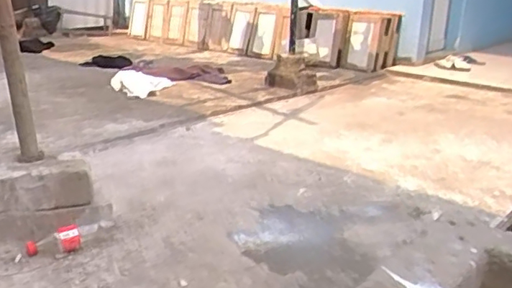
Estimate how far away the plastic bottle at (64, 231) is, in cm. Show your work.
Edge pixels: (25, 253), (113, 212)
True size ≈ 24.1 cm
Size in pixels = √((113 − 25)² + (253 − 212)²) = 97 px
Focal length ≈ 550 px
Distance from the camera = focal length × true size / size in pixels = 550 × 24.1 / 97 = 136.6 cm
